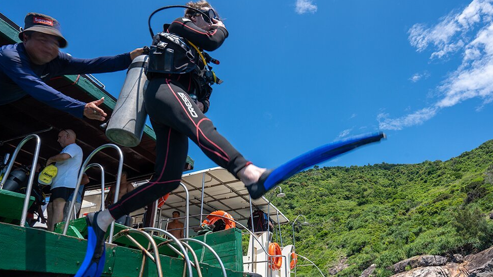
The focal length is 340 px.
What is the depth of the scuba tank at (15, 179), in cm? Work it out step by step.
Edge pixels: (21, 167), (12, 191)
Physical size ≈ 32.1 cm
Size in the image = √((21 − 12)² + (191 − 167)²) = 26 px
Depth = focal length × physical size / size in the image = 340 × 32.1 / 26 = 419.8 cm
